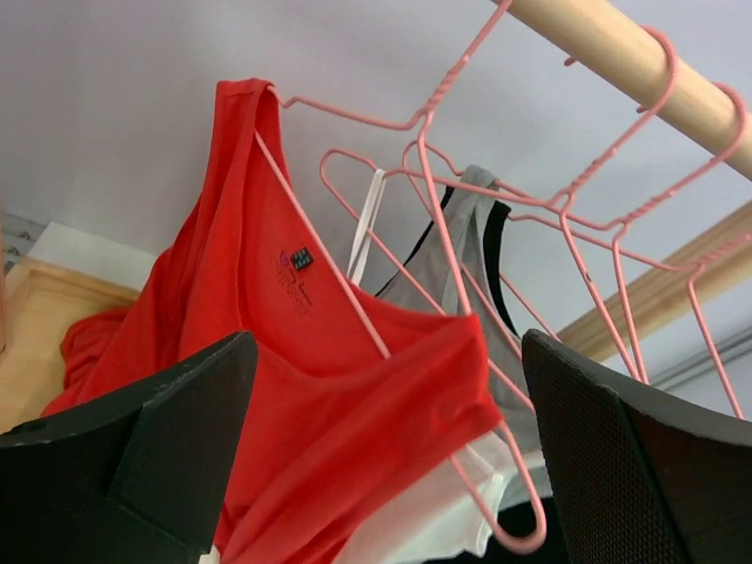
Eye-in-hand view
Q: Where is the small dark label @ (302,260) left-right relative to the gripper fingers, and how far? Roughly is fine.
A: 6 cm to the left
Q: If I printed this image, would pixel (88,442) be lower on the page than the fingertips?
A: yes
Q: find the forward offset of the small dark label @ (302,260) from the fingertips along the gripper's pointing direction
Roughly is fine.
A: 16 cm
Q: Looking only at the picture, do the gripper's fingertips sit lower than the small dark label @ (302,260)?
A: yes
